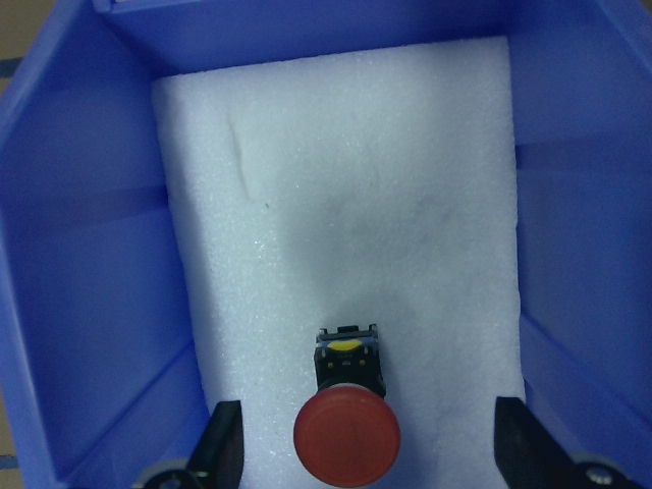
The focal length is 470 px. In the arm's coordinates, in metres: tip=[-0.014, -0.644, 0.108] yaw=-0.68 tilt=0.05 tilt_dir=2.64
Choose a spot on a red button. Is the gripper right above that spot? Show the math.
Red button: at (347, 433)
Going straight down, the gripper lands at: (365, 409)
Gap right in the picture ≈ -0.006 m
Gap up in the picture ≈ -0.009 m
Picture right, in the arm's axes = (cos(yaw), sin(yaw)) = (cos(-0.68), sin(-0.68)) = (0.778, -0.629)
Picture up, in the arm's axes = (-sin(yaw), cos(yaw)) = (0.629, 0.778)
Move = gap right × picture right + gap up × picture up = -0.006 × (0.778, -0.629) + (-0.009) × (0.629, 0.778) = (-0.010, -0.003) m
Target = tip + move = (-0.014, -0.644) + (-0.010, -0.003) = (-0.024, -0.647) m
Length of the move = √((-0.010)² + (-0.003)²) = 0.010 m
Lined up (within 0.02 m)? 0.010 < 0.02, so yes
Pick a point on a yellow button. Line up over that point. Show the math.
Yellow button: at (347, 345)
Going straight down, the gripper lands at: (365, 409)
Gap right in the picture ≈ -0.007 m
Gap up in the picture ≈ 0.009 m
Picture right, in the arm's axes = (cos(yaw), sin(yaw)) = (cos(-0.68), sin(-0.68)) = (0.778, -0.629)
Picture up, in the arm's axes = (-sin(yaw), cos(yaw)) = (0.629, 0.778)
Move = gap right × picture right + gap up × picture up = -0.007 × (0.778, -0.629) + 0.009 × (0.629, 0.778) = (0.000, 0.011) m
Target = tip + move = (-0.014, -0.644) + (0.000, 0.011) = (-0.014, -0.633) m
Length of the move = √(0.000² + 0.011²) = 0.011 m
Lined up before moving (within 0.02 m)? 0.011 < 0.02, so yes
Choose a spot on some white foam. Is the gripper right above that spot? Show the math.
White foam: at (342, 183)
Going straight down, the gripper lands at: (365, 409)
Gap right in the picture ≈ -0.009 m
Gap up in the picture ≈ 0.079 m
Picture right, in the arm's axes = (cos(yaw), sin(yaw)) = (cos(-0.68), sin(-0.68)) = (0.778, -0.629)
Picture up, in the arm's axes = (-sin(yaw), cos(yaw)) = (0.629, 0.778)
Move = gap right × picture right + gap up × picture up = -0.009 × (0.778, -0.629) + 0.079 × (0.629, 0.778) = (0.043, 0.067) m
Target = tip + move = (-0.014, -0.644) + (0.043, 0.067) = (0.029, -0.577) m
Length of the move = √(0.043² + 0.067²) = 0.080 m
Lined up (within 0.02 m)? 0.080 ≥ 0.02, so no
